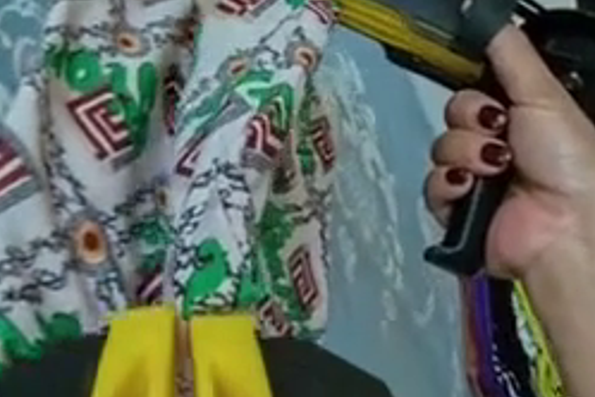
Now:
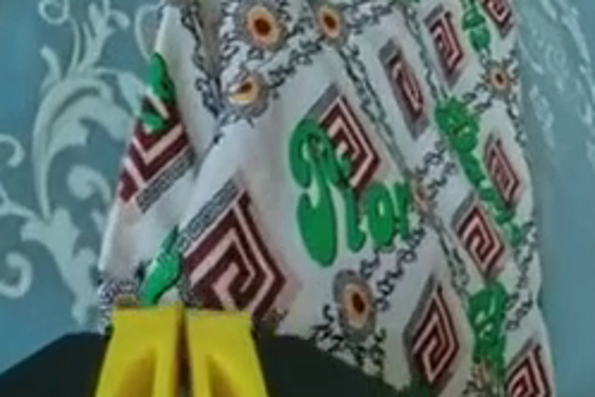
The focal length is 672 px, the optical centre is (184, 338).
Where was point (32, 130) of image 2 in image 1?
out of view
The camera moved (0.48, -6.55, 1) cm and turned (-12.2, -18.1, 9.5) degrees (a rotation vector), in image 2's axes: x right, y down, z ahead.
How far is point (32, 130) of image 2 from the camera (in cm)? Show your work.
In image 1: out of view, so can't triangulate
Estimated depth ≈ 26.0 cm
